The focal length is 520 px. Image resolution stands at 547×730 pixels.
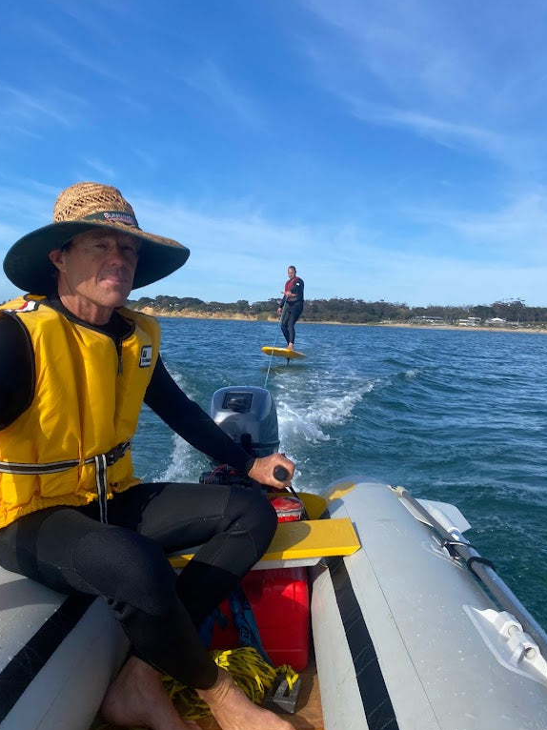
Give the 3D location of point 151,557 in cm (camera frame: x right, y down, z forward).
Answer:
(-33, 51, 140)

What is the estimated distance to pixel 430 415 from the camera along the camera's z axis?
882cm

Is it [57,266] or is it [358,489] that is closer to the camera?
[57,266]

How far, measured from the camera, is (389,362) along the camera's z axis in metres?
15.7

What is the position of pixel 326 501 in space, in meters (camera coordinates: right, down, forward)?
(0.27, 0.69, 2.65)

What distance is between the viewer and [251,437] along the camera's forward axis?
3.38 m

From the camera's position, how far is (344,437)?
704 cm

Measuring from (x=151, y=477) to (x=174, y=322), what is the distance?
1822 inches

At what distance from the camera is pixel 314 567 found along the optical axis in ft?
6.99

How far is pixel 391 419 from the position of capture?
27.4 ft

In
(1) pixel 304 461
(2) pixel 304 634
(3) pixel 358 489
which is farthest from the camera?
(1) pixel 304 461

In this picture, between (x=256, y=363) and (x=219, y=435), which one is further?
(x=256, y=363)

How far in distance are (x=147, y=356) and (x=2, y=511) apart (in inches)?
26.2

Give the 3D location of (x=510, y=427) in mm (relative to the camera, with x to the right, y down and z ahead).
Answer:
(3657, 961, 8015)

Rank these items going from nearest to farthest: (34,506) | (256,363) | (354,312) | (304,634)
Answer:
(34,506) < (304,634) < (256,363) < (354,312)

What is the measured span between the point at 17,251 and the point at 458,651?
175 centimetres

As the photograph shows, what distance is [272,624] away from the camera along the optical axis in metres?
1.94

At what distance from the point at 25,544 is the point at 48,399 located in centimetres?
42

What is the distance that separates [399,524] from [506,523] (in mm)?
2613

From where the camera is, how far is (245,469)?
88.5 inches

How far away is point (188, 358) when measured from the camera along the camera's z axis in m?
13.3

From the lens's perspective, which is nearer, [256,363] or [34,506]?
[34,506]

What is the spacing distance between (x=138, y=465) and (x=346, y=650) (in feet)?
14.4
